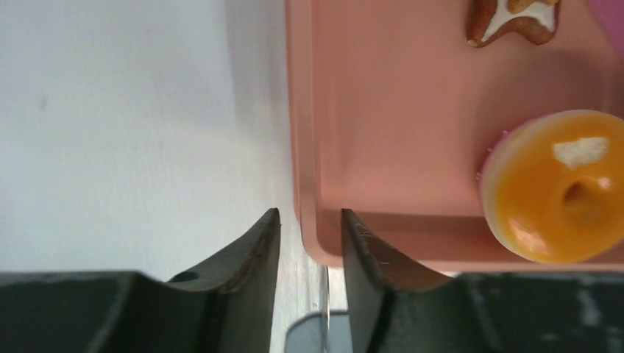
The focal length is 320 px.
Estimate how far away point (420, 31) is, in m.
0.135
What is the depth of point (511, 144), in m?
0.133
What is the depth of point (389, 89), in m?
0.144
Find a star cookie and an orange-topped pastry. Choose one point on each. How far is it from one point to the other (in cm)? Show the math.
Star cookie: at (513, 18), depth ≈ 12.7 cm
Orange-topped pastry: at (559, 187), depth ≈ 13.1 cm
Difference across the image ≈ 7.2 cm
Depth difference = 13.1 - 12.7 = 0.4 cm
Total distance = √(difference across the image² + depth difference²) = √(7.2² + 0.4²) = 7.2 cm
